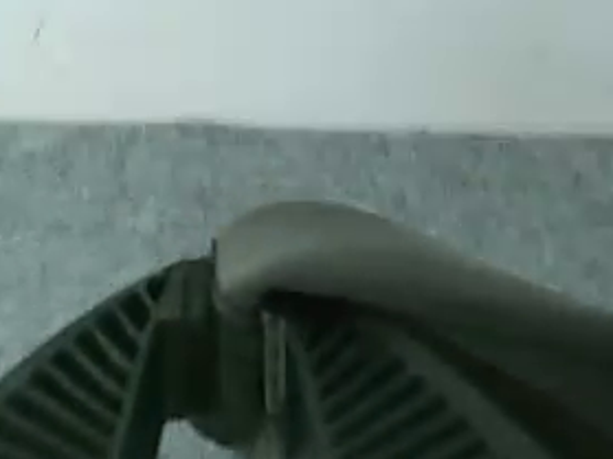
Which one's further back, the spot at (36,455) or the spot at (233,97)? the spot at (233,97)
Find the depth of the spot at (317,308). 11.9 cm
distance camera the spot at (229,128) 46.3 cm
Depth of the spot at (469,194) from the viewer? 43.5 cm
Say whether the spot at (354,75) is located less than 110 cm from the camera that shot this. True or false? true
Estimate the camera's range to the spot at (18,121). 46.4 cm
how far between the spot at (229,128) and the spot at (354,75) 6.6 cm
